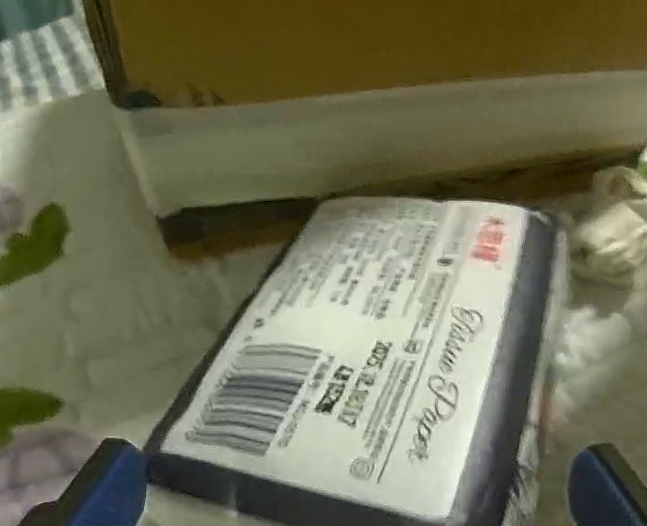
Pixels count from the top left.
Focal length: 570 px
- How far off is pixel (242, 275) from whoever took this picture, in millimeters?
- 217 millimetres.
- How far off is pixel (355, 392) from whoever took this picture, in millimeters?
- 114 millimetres.
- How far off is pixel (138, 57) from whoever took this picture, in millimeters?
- 140 millimetres.
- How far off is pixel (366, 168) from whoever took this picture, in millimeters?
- 189 millimetres.
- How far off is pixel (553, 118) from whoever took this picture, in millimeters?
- 192 millimetres.
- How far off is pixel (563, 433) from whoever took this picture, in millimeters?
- 159 millimetres.
